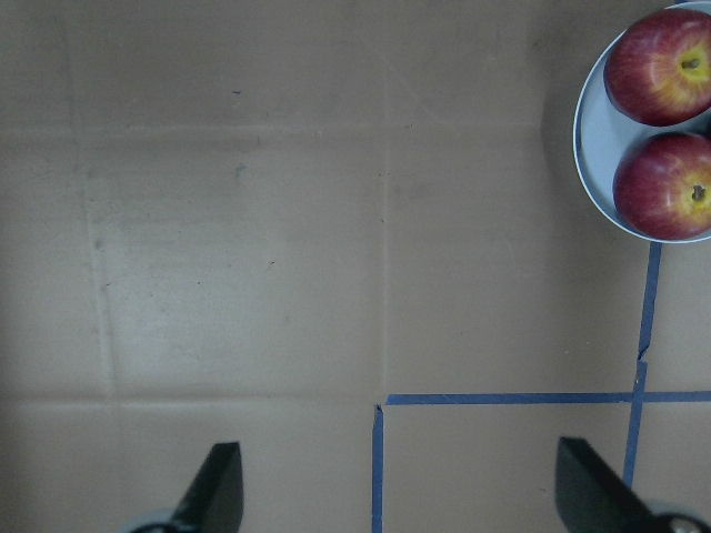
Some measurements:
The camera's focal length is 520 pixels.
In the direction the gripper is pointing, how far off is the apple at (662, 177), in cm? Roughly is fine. ~22 cm.
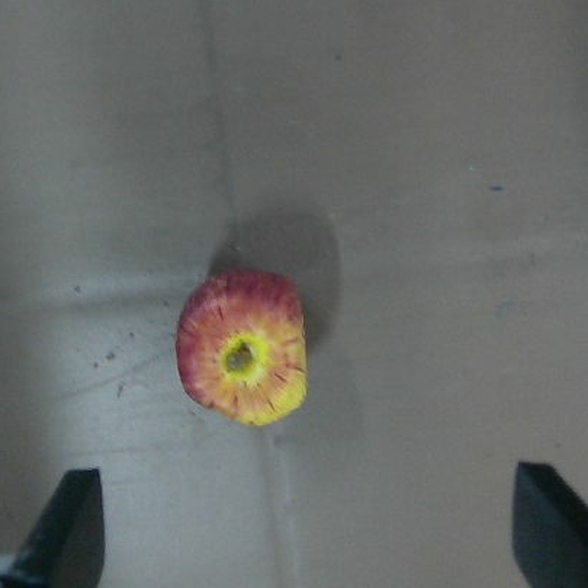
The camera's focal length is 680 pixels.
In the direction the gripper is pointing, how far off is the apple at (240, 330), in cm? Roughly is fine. ~13 cm.
